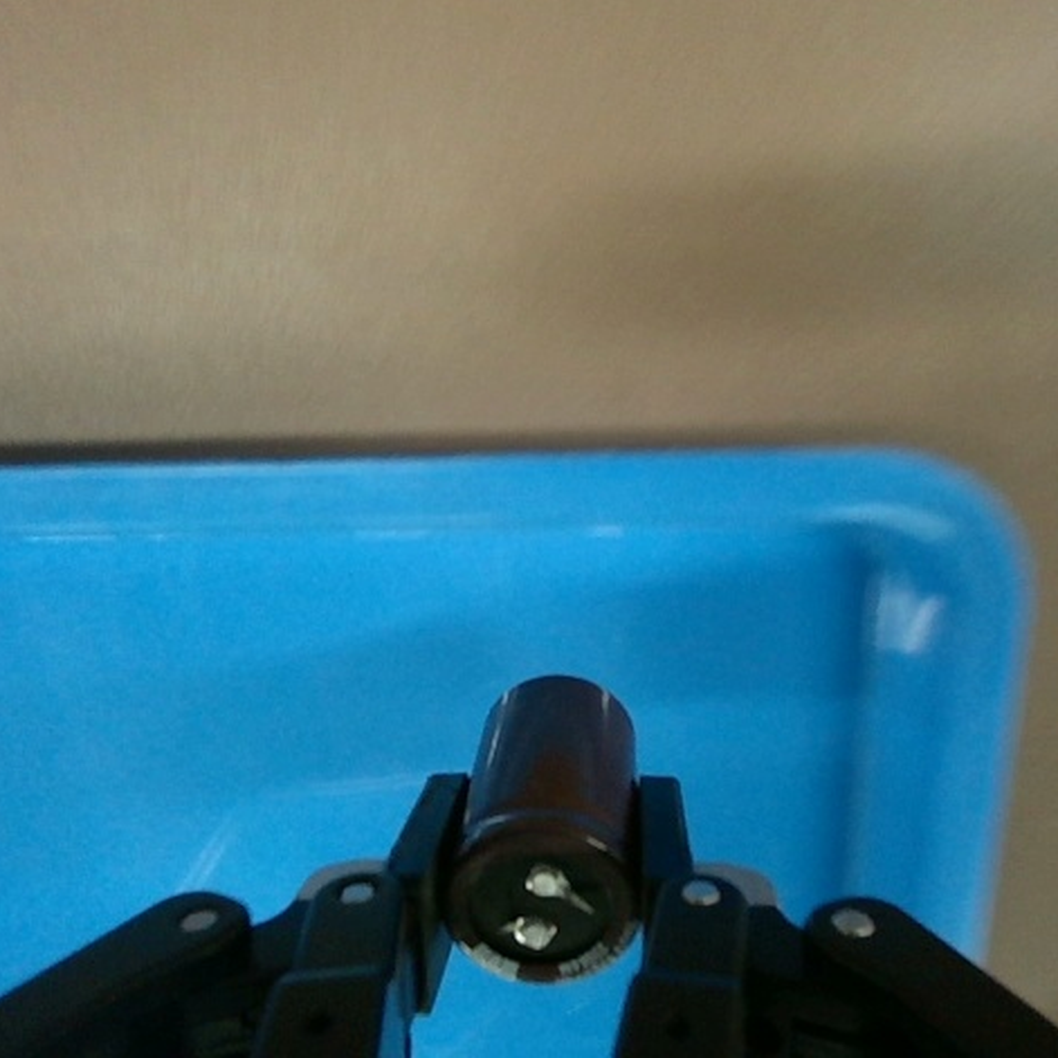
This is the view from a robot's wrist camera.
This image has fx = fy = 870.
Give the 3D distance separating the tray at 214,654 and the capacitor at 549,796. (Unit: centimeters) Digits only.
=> 13.0
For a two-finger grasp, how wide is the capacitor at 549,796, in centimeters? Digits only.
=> 2.6
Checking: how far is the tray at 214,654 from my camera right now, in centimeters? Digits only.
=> 22.2
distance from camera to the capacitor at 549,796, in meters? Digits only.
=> 0.130
